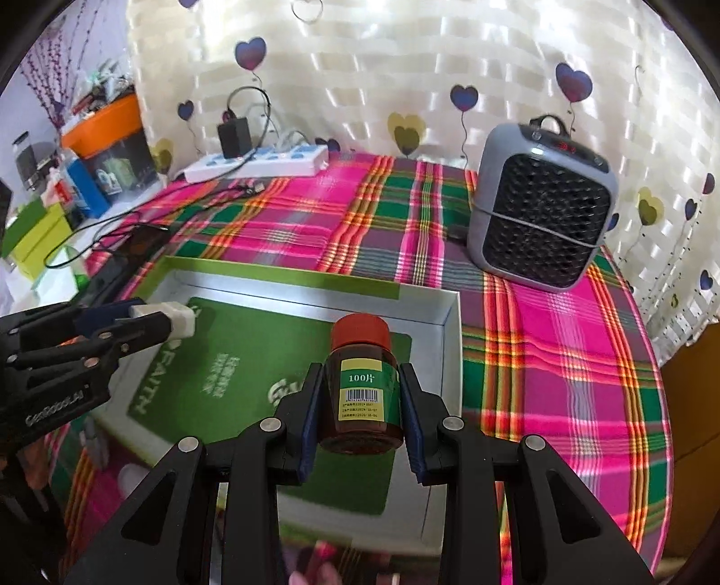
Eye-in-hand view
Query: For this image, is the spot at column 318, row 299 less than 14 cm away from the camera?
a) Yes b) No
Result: b) No
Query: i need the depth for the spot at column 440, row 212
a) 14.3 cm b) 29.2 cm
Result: b) 29.2 cm
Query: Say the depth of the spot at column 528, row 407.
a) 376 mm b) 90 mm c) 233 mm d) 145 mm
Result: d) 145 mm
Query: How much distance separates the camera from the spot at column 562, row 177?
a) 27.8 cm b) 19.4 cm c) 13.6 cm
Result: c) 13.6 cm
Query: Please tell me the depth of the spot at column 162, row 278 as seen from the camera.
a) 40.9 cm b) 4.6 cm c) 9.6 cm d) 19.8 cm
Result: d) 19.8 cm
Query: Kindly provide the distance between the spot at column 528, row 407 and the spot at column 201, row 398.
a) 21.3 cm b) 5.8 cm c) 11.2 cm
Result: a) 21.3 cm
